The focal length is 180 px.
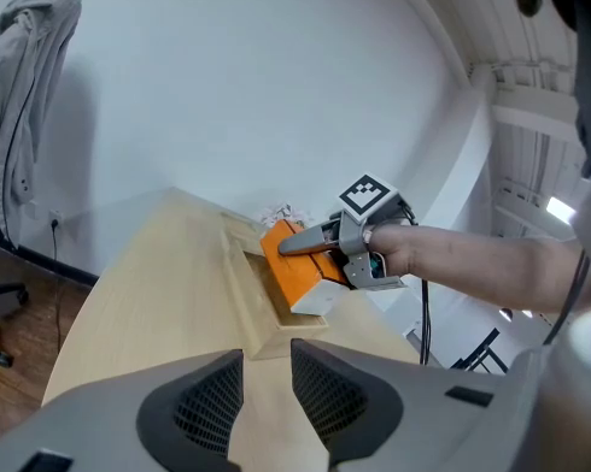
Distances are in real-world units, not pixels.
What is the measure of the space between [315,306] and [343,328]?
27.3 centimetres

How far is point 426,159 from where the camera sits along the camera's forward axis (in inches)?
49.25

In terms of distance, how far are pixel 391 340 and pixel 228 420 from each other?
2.314 ft

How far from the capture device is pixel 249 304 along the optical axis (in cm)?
25.9

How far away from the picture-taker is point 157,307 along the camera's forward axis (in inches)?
7.74

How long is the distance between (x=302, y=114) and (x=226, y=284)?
847 mm

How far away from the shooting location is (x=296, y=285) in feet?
0.842

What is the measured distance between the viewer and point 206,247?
16.60 inches

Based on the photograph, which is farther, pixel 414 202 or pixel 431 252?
pixel 414 202

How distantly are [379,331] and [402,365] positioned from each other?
646 millimetres

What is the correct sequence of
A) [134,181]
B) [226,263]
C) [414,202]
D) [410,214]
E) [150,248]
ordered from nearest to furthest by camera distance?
[410,214], [150,248], [226,263], [134,181], [414,202]

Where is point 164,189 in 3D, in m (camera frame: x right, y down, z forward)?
(-0.569, -0.221, 0.677)

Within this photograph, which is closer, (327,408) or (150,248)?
(327,408)

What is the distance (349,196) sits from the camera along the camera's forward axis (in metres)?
0.254

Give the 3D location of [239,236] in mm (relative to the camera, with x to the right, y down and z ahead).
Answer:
(-134, 0, 424)

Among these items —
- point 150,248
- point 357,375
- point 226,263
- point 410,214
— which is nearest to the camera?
point 357,375

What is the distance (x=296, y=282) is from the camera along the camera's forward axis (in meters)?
0.259

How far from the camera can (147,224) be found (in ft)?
1.137

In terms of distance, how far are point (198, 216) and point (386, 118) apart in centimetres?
119.8

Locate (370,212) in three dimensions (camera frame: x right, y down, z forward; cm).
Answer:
(9.4, -3.0, 22.4)

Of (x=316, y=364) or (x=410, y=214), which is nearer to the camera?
(x=316, y=364)

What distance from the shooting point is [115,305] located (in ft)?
0.501

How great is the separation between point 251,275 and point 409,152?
145.3 centimetres
